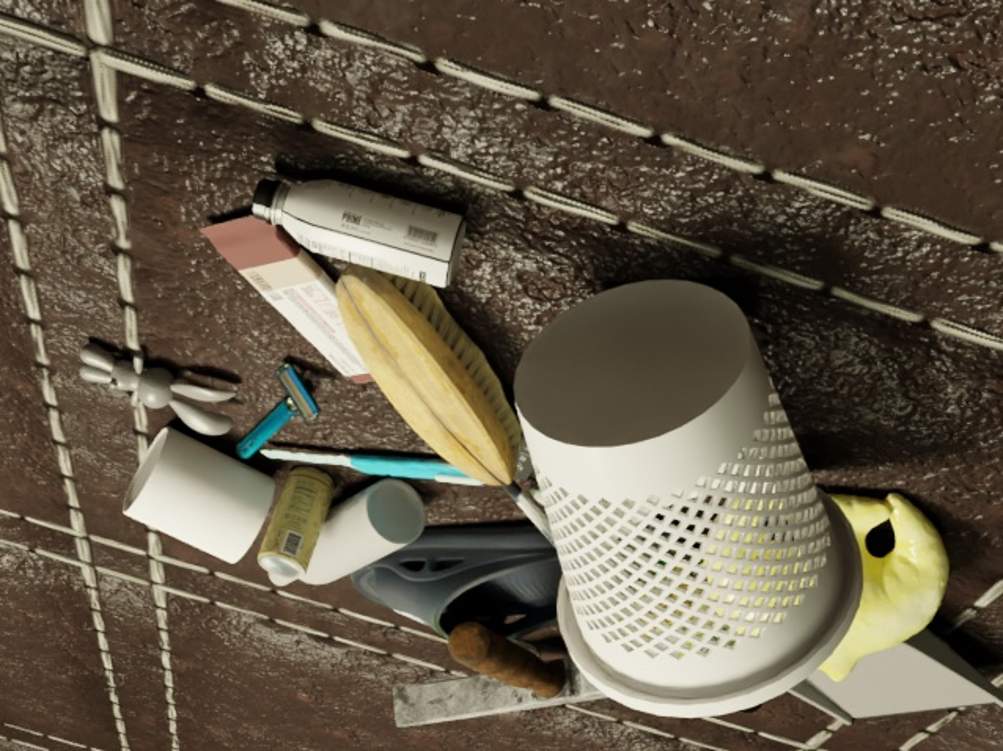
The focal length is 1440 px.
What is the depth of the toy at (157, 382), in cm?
102.1
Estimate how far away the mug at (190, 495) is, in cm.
112.2
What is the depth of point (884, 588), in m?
0.969
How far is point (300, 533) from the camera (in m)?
1.082
